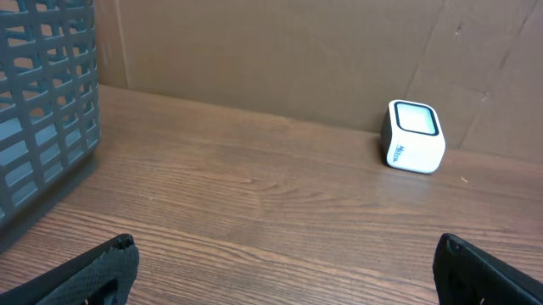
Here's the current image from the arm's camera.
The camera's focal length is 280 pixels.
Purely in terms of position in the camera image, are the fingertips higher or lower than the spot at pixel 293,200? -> Lower
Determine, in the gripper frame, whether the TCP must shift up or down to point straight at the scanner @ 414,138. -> Down
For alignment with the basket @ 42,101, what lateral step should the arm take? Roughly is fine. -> Left: 21 cm
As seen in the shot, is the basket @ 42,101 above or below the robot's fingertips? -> Above
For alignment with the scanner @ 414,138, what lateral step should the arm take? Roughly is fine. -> Right: 24 cm
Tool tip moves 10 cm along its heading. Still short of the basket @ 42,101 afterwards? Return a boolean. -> True
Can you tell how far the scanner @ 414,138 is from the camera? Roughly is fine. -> About 46 cm
